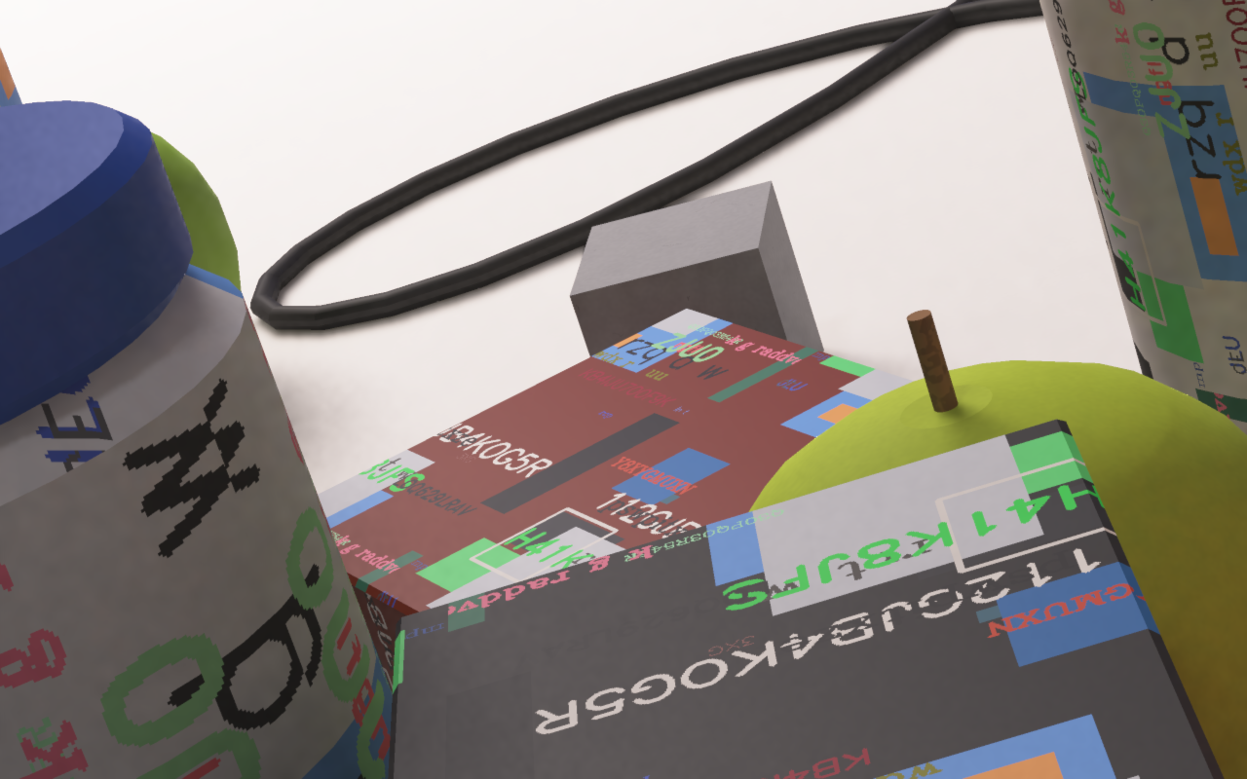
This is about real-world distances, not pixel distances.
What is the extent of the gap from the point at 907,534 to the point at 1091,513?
0.054 ft

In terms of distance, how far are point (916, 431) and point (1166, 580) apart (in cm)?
3.0

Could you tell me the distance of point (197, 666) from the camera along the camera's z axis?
0.998 ft

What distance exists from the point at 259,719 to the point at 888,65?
37.0 centimetres

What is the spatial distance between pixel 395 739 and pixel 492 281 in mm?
336

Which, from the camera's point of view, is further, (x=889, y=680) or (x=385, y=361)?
(x=385, y=361)

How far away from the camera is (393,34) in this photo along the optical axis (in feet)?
2.65

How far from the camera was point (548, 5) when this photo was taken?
2.589 ft

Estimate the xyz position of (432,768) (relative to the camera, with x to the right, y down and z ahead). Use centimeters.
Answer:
(-1.5, 3.1, 27.7)

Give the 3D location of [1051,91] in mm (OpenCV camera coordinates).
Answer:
(77, -54, 621)

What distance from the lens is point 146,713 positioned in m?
0.30

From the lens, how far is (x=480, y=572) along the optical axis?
1.399 feet

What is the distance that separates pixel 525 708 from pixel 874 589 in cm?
3.0

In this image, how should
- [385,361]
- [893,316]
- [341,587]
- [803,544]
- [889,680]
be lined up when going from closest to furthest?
[889,680] < [803,544] < [341,587] < [893,316] < [385,361]

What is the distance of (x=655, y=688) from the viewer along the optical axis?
0.28m

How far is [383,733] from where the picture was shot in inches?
12.90

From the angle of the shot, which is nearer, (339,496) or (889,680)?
(889,680)

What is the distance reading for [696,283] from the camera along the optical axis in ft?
1.66

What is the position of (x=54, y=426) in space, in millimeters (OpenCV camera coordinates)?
(-49, 3, 296)

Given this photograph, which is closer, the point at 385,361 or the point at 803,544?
the point at 803,544

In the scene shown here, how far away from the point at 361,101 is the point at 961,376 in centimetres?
42.6

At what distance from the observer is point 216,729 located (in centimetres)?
30.6

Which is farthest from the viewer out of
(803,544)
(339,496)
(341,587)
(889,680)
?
(339,496)
